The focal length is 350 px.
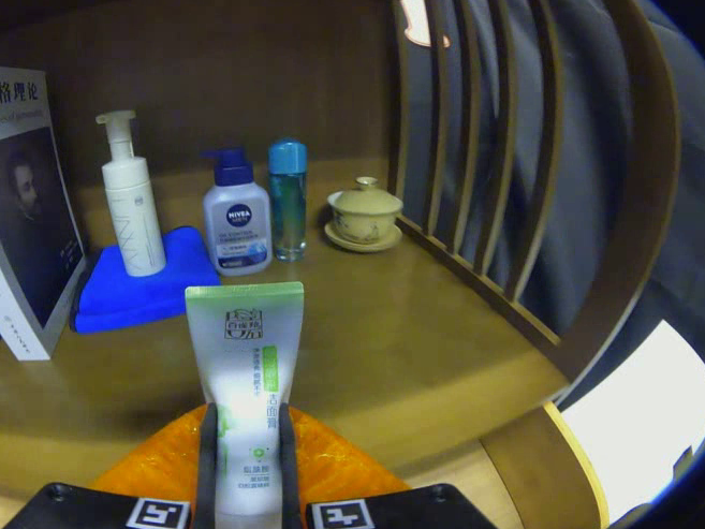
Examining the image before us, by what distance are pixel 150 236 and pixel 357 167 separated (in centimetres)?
27.6

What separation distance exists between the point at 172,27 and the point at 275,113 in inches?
6.65

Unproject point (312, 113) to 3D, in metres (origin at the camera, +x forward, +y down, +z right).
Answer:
(0.380, -0.205, -0.037)

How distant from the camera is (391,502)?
67 mm

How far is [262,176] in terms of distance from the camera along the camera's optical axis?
1.266 feet

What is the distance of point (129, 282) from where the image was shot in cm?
26.4

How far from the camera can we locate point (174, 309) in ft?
0.866

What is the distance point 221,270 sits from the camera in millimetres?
320

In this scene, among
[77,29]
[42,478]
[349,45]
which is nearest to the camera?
[42,478]

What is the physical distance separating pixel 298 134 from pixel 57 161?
27.4 cm

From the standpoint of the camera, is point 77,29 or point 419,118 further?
point 419,118

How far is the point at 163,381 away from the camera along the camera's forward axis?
203mm

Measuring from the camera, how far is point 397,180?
1.485 feet

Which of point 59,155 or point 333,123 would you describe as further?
point 333,123

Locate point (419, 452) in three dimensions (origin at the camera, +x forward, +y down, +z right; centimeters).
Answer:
(18.1, 12.6, 4.8)

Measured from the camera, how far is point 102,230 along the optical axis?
1.093ft

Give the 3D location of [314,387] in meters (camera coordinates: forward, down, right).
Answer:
(0.220, 0.094, -0.021)

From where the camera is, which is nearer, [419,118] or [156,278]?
[156,278]

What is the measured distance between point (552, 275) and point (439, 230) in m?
0.669

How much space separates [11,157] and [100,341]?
190 mm

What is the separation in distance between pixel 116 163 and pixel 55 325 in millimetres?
171

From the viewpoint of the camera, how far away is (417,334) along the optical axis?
0.919 feet

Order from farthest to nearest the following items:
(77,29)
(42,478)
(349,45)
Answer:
(349,45) > (77,29) > (42,478)
